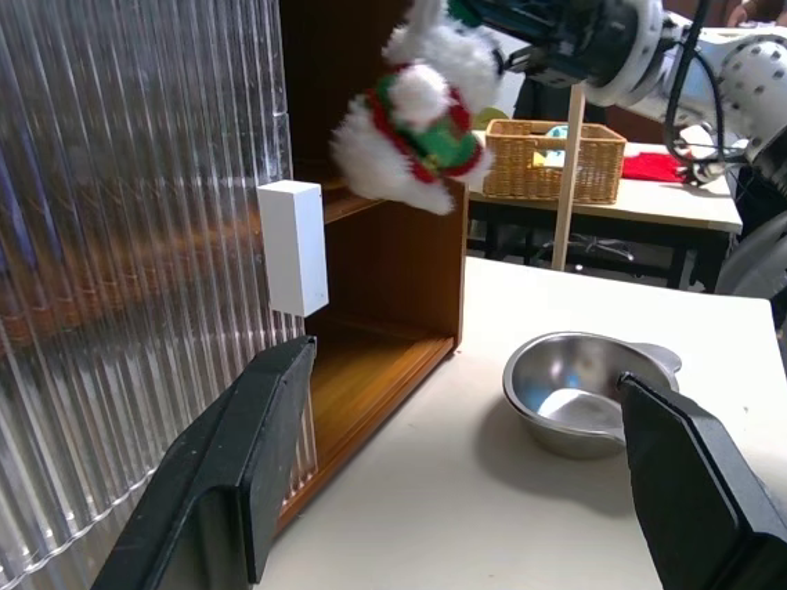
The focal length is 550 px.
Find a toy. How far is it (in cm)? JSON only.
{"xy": [404, 137], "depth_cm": 29.3}
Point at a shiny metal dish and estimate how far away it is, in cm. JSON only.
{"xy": [562, 379], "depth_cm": 43.7}
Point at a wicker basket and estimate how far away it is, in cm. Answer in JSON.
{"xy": [515, 141], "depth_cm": 94.0}
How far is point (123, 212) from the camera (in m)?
0.168
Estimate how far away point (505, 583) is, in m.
0.281
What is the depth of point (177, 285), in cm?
19.5
